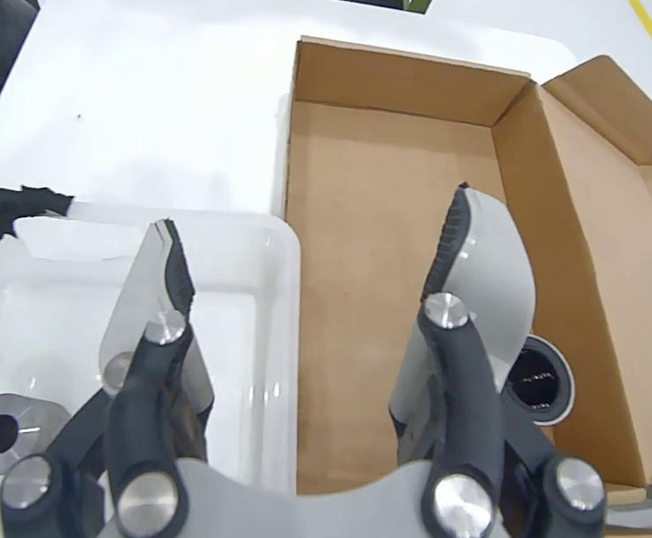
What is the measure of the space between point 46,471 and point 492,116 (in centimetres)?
42.1

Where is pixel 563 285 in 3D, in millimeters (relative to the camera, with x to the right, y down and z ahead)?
(175, 13, 310)

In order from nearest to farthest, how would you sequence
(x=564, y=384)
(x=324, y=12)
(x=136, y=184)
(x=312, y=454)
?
1. (x=564, y=384)
2. (x=312, y=454)
3. (x=136, y=184)
4. (x=324, y=12)

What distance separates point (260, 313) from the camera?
0.988 ft

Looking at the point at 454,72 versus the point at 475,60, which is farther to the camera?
the point at 475,60

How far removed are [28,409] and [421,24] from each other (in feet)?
1.62

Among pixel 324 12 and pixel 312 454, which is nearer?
pixel 312 454

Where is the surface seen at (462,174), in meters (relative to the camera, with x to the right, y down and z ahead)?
(0.124, -0.086, 0.376)

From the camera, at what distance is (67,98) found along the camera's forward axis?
0.34 metres

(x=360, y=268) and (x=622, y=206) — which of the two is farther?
(x=622, y=206)

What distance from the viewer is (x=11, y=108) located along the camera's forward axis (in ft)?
1.07

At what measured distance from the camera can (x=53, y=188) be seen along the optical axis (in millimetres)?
311

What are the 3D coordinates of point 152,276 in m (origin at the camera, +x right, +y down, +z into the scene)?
(-0.043, 0.002, 0.103)

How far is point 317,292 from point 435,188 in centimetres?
14.4

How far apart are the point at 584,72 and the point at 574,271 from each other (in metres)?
0.18

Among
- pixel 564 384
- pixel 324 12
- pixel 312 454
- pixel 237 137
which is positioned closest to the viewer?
pixel 564 384

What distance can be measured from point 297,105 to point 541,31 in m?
1.63

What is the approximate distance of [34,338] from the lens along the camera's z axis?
0.894ft

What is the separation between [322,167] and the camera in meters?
0.35

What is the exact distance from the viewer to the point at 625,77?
0.35 metres

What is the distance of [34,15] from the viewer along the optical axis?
1.586 feet

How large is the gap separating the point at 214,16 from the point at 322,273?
0.29 meters

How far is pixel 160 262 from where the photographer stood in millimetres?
105
